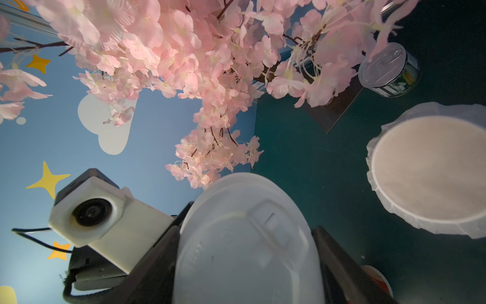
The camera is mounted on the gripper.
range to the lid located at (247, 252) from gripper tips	14 millimetres
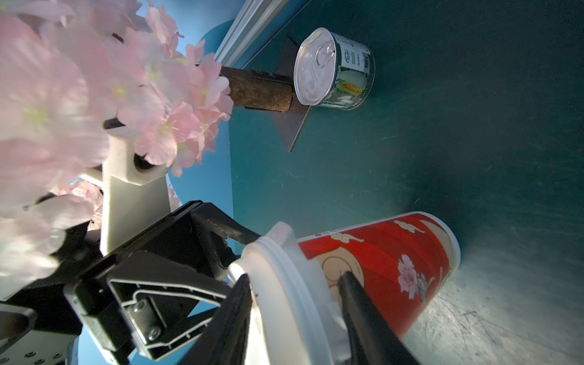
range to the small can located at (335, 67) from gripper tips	193 millimetres
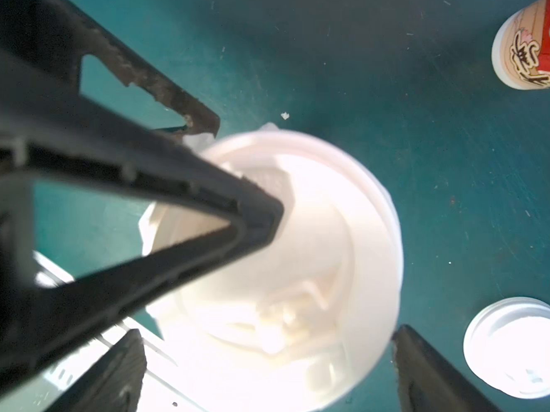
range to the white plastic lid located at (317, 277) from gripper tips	30 millimetres
